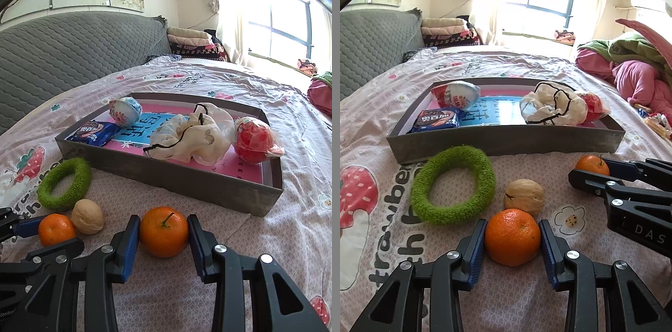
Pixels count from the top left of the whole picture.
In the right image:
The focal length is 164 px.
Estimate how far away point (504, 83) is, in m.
0.315
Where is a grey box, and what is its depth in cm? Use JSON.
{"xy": [507, 144], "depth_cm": 17.0}
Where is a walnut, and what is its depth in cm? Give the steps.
Pixel: (524, 196)
Edge pixels: (505, 190), (545, 201)
Size in the image = sqrt((545 - 505)^2 + (201 - 190)^2) = 41 px
Actual size: about 3.4 cm
Depth = focal length * actual size / size in the image = 164 * 3.4 / 41 = 13.6 cm
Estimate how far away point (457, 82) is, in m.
0.195
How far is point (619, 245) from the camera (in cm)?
12.1
